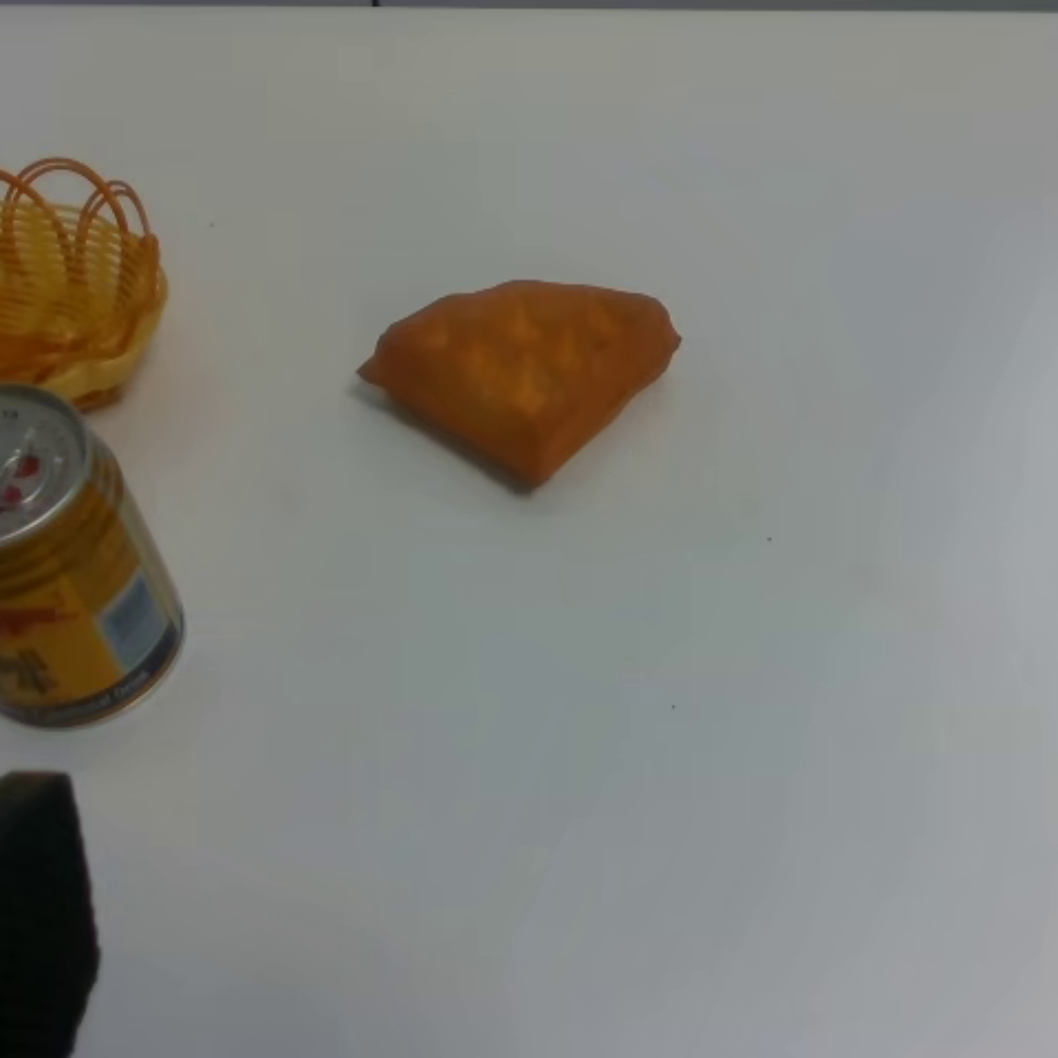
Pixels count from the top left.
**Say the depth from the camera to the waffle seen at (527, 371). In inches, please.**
19 inches from the camera.

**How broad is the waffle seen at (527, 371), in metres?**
0.08 metres or so.

